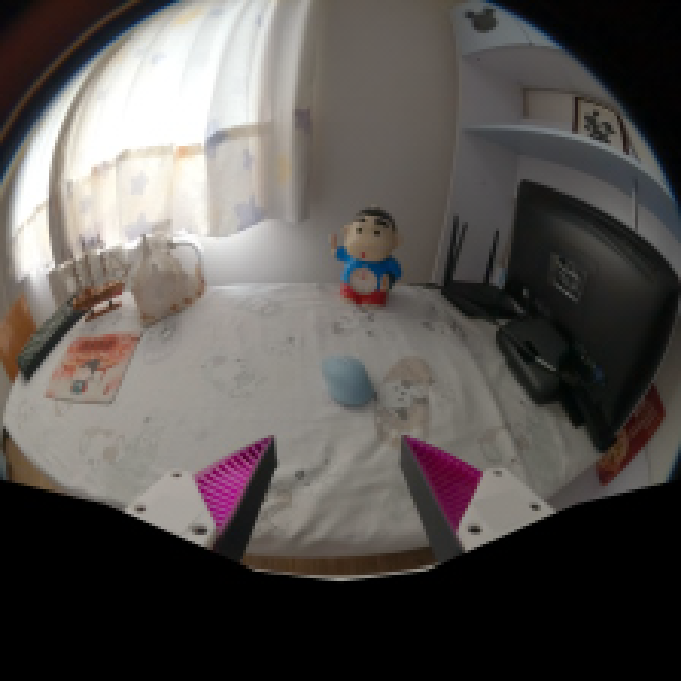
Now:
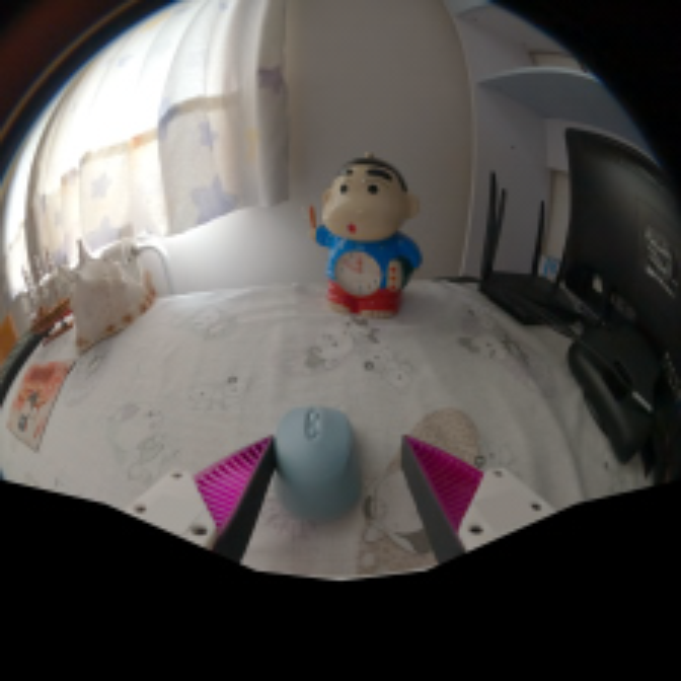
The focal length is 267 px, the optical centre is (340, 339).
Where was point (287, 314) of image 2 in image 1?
[315, 303]
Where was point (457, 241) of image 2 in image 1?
[430, 254]
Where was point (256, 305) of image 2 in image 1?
[292, 296]
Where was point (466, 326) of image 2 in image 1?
[428, 316]
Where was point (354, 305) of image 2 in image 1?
[358, 299]
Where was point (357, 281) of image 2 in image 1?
[361, 284]
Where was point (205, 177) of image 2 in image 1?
[245, 194]
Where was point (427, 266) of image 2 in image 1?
[405, 276]
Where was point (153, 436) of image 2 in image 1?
[245, 371]
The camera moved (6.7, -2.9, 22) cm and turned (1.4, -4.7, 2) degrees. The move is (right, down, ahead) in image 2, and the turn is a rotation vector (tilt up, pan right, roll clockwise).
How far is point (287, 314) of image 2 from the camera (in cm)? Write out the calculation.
In image 1: (315, 303)
Lens distortion: small
With the camera's turn undone = (315, 303) rotated by (-1.4, 4.7, -2) degrees = (336, 310)
Parallax in x = 336 - 287 = 49 px
Pixels from centre = 336 - 340 = -4 px
Depth = (focal length · move right - pixels from centre · move ahead) / parallax = (267 · 6.7 - (-4) · 22) / 49 = (1788.9 - (-88)) / 49 = 1876.9 / 49 = 38.3 cm
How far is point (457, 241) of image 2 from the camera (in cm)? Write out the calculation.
In image 1: (430, 254)
Lens distortion: too large to triangulate
Depth by eye ≈ 63.3 cm
